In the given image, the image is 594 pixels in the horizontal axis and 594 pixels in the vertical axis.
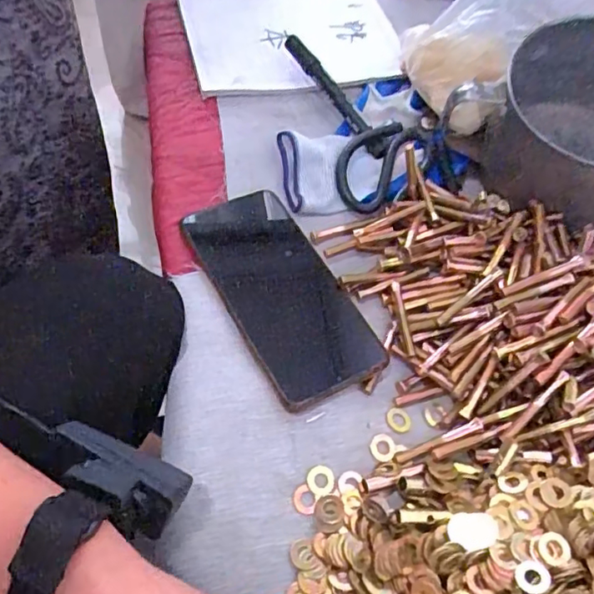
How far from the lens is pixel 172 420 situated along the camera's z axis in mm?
354

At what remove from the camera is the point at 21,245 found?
1.832ft

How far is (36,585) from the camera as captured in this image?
231 mm

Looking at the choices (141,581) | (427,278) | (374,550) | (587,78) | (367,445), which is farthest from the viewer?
(587,78)

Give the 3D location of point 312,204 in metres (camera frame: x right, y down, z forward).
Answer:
(0.012, -0.071, 0.441)

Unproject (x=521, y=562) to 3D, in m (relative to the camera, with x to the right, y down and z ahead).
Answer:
(0.118, 0.140, 0.302)

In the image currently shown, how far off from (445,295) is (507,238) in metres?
0.06

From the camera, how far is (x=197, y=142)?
1.532 ft

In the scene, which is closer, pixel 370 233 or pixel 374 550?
pixel 374 550

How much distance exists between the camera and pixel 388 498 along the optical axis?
1.129 feet

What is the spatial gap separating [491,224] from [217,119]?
238mm

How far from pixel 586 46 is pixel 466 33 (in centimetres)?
9.2

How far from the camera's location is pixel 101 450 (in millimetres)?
288

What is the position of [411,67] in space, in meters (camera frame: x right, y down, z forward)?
(0.095, -0.189, 0.475)

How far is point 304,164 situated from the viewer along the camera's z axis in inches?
17.58

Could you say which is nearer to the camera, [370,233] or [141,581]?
[141,581]

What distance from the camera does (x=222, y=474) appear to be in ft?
1.10

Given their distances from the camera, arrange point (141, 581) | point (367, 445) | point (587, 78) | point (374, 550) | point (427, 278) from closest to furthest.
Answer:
point (141, 581) < point (374, 550) < point (367, 445) < point (427, 278) < point (587, 78)

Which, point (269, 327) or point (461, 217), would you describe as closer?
point (269, 327)

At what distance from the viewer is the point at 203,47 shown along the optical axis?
1.659 feet

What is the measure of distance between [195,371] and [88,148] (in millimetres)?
312

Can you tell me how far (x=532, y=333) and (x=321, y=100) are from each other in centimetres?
27.0

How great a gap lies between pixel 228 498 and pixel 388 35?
463mm
